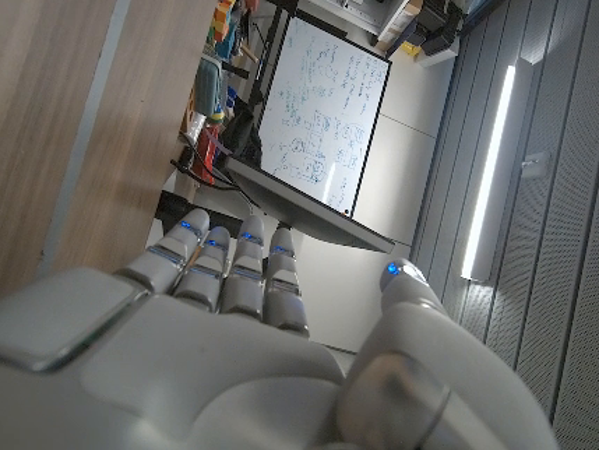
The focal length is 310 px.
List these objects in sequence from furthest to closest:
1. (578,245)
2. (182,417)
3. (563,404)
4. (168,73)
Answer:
(578,245)
(563,404)
(168,73)
(182,417)

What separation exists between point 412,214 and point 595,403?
5.176 ft

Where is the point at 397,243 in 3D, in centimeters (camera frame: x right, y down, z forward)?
(79.2, 14.4, 248.5)

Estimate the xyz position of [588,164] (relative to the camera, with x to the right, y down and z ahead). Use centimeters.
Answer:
(131.0, -25.2, 139.5)

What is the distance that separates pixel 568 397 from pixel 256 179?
1491 mm

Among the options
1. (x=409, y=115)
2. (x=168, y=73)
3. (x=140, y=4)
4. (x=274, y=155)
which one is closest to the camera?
(x=140, y=4)

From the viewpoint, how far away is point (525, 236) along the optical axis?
5.185 feet

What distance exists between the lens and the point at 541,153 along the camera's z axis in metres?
1.638

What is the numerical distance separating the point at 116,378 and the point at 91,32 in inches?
9.44

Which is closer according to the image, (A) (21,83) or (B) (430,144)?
(A) (21,83)

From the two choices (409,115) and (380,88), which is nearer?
(380,88)

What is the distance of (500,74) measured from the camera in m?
2.094

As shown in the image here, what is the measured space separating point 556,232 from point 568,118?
1.821 ft

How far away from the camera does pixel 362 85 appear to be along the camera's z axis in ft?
7.210

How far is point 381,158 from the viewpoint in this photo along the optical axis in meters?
2.483

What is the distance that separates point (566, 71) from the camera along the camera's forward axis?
164.0 centimetres

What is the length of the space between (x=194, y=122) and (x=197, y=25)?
265mm

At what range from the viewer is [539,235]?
151.6 centimetres

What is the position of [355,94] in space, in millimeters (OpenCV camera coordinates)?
(390, -836, 2186)

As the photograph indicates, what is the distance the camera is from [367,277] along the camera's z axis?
2.434m

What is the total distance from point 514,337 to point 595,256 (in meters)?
0.480

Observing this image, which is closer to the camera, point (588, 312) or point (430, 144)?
point (588, 312)

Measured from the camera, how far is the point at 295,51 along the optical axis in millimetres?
2101
